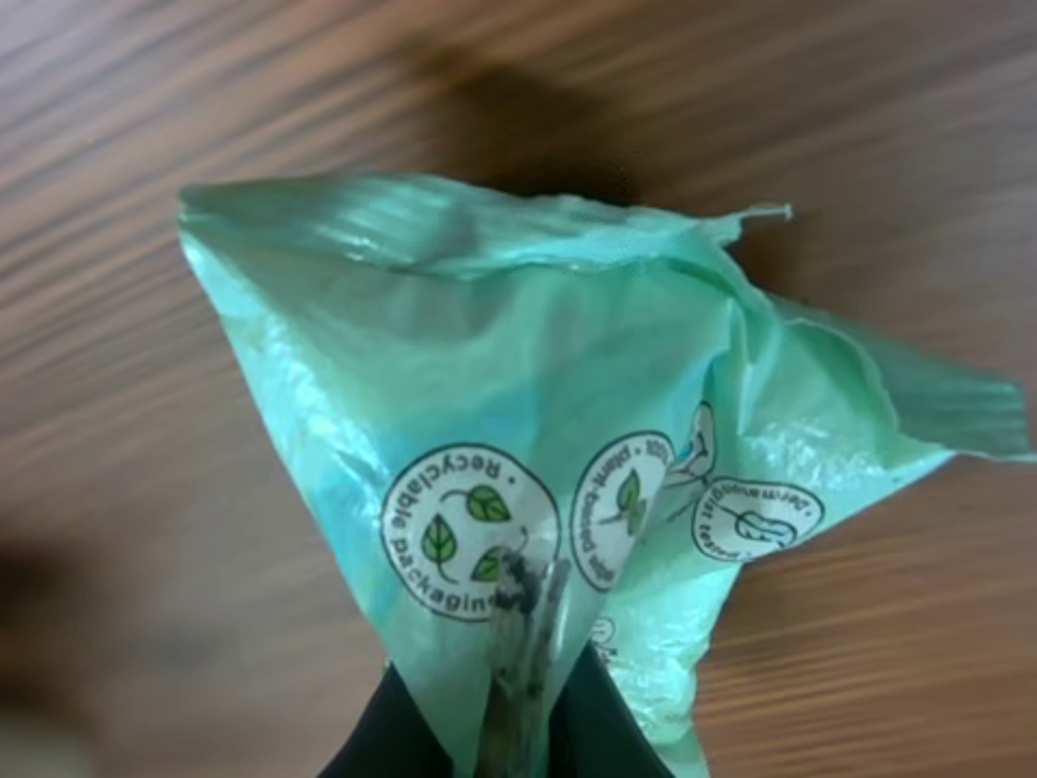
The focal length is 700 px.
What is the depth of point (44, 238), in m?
0.085
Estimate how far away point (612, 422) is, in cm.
6.7
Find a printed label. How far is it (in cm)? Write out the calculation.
Pixel: (472, 506)
Edge pixels: (404, 583), (526, 469)
Apparent size = √((526 − 404)² + (583 − 469)²) = 167 px
Physical size ≈ 1.5 cm
Depth = focal length × physical size ÷ apparent size = 700 × 1.5 ÷ 167 = 6.3 cm
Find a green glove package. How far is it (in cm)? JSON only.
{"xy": [543, 392], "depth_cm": 6.6}
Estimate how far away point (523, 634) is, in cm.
6.4
